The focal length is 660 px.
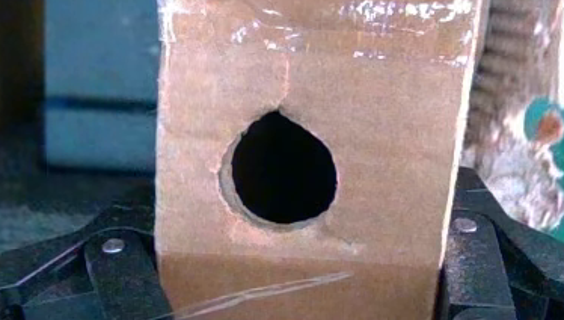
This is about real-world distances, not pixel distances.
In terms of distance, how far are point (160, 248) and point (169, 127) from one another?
22 millimetres

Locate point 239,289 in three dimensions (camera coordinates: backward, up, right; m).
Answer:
(-0.113, -0.022, -0.007)

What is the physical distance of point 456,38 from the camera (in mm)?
98

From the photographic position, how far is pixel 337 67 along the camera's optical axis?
10.0 centimetres

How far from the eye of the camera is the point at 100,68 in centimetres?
41.4

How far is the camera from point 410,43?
98 millimetres

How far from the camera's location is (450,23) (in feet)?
0.32

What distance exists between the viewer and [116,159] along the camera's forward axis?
419 mm

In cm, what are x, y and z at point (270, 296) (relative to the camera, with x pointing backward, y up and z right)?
(-11.3, -2.3, -0.2)

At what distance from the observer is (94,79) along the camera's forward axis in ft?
1.36

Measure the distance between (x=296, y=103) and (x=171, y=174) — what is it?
0.02 metres

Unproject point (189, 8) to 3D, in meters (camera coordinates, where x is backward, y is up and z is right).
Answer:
(-0.099, 0.023, -0.014)

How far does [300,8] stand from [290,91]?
0.042 feet

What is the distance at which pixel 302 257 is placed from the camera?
111 mm

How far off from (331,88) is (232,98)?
0.60 inches

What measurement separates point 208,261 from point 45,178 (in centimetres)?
31.2

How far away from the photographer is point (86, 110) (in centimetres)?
41.0
